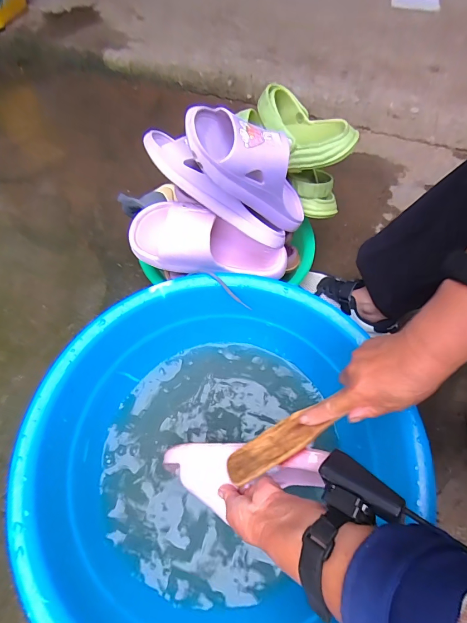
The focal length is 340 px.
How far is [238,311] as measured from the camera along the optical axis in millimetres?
533

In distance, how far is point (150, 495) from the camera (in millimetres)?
470

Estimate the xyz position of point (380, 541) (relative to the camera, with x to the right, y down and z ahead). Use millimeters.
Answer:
(106, 165, 241)

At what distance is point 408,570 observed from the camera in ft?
0.70

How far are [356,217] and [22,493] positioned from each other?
30.94 inches

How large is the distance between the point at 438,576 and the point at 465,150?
3.441 ft

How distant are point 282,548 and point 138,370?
1.112ft

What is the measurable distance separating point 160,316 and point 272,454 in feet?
0.84

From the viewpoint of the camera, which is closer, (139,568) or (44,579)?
(44,579)

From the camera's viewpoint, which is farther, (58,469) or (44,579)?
(58,469)

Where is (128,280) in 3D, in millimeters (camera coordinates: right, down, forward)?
(-218, -65, 701)

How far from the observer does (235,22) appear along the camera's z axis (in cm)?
107.3

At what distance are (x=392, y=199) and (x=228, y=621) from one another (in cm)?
85.4

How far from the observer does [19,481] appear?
0.36m

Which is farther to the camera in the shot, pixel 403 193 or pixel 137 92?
pixel 137 92

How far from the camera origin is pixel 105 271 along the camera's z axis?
706 millimetres

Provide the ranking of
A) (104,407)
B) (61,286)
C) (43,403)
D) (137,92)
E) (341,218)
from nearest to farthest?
(43,403) → (104,407) → (61,286) → (341,218) → (137,92)

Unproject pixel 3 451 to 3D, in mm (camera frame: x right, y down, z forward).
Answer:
(-372, 226, 544)

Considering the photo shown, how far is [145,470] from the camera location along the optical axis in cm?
48.4

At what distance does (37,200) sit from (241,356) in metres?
0.64

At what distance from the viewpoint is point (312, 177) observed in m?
0.63

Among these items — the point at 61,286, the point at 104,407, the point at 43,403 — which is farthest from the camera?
the point at 61,286

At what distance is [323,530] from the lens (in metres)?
0.27
